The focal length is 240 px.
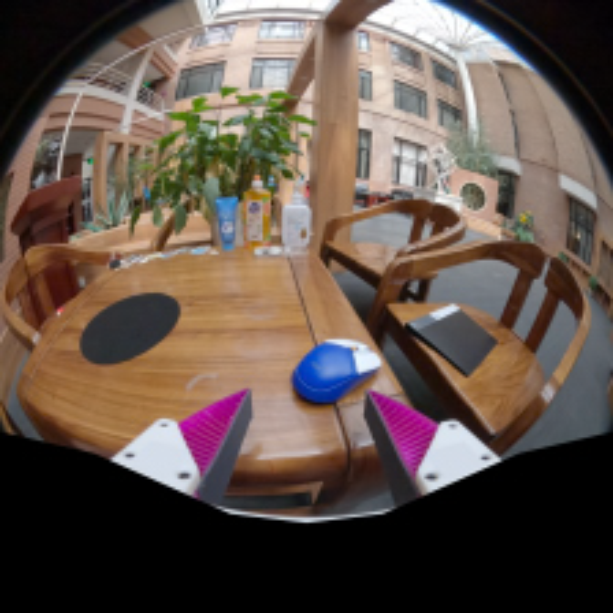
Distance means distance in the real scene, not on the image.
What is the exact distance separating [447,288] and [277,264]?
1.979m

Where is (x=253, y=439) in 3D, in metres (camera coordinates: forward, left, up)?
(0.193, 0.050, -0.123)

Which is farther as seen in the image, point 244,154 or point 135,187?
point 135,187

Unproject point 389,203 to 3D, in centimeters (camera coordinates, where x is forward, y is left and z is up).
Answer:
(141.8, -55.1, 67.5)

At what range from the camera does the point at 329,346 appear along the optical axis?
0.848 feet

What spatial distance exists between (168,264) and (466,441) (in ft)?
2.317

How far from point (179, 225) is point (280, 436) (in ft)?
3.413

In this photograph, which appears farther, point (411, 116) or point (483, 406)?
point (411, 116)

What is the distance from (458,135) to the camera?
504.8 centimetres

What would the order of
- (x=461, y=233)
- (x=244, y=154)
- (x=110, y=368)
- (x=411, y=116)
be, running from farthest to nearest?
(x=411, y=116), (x=461, y=233), (x=244, y=154), (x=110, y=368)

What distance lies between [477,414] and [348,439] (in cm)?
37.5

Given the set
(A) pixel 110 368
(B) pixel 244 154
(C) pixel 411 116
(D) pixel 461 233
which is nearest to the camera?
(A) pixel 110 368

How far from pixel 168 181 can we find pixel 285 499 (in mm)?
1435

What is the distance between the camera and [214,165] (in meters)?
0.901

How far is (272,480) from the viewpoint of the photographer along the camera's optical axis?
0.572 feet

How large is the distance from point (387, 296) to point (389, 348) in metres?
0.581

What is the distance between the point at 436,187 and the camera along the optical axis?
5.202 m

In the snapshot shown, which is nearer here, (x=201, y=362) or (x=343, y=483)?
(x=343, y=483)

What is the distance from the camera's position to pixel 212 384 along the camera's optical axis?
0.247 m

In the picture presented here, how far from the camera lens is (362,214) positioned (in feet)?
4.539

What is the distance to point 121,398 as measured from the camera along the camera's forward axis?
0.657 ft

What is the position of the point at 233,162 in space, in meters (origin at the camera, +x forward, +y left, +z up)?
(1.019, 0.370, 0.727)

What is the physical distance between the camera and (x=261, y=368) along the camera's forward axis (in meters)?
0.277
